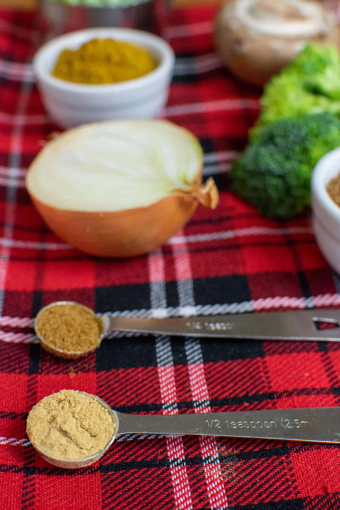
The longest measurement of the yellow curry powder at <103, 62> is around 4.2 cm.
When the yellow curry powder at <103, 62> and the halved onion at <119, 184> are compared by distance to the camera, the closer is the halved onion.
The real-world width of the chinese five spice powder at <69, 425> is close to 2.0 cm.
